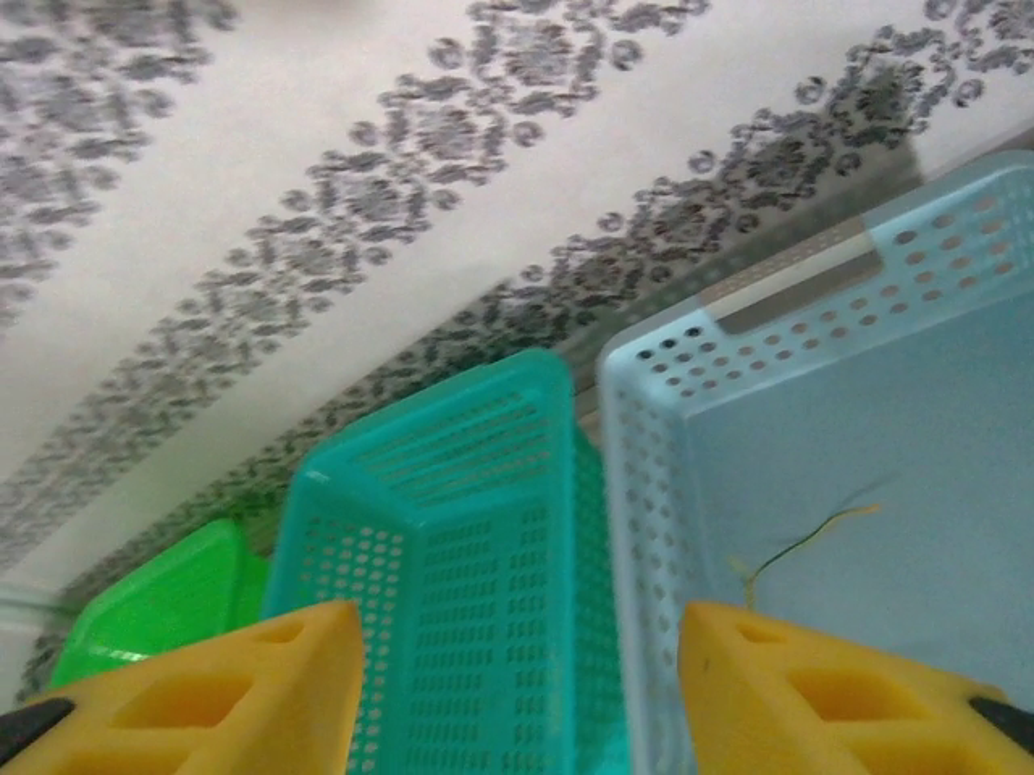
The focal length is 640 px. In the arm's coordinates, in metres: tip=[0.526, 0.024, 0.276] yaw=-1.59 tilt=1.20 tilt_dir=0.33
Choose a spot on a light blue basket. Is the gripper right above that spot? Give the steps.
Light blue basket: pixel (954, 322)
Where the gripper would land: (945, 758)
Offset right in the image ~ 0.071 m
Offset up in the image ~ 0.183 m
Image right, in the arm's axes = (cos(yaw), sin(yaw)) = (cos(-1.59), sin(-1.59)) = (-0.019, -1.000)
Image up, in the arm's axes = (-sin(yaw), cos(yaw)) = (1.000, -0.019)
Move = offset right * image right + offset up * image up = 0.071 * (-0.019, -1.000) + 0.183 * (1.000, -0.019) = (0.182, -0.074) m
Goal = tip + move = (0.526, 0.024) + (0.182, -0.074) = (0.708, -0.050) m
Length of the move = sqrt(0.182**2 + (-0.074)**2) = 0.196 m
Lined up (within 0.02 m)? 0.196 >= 0.02, so no
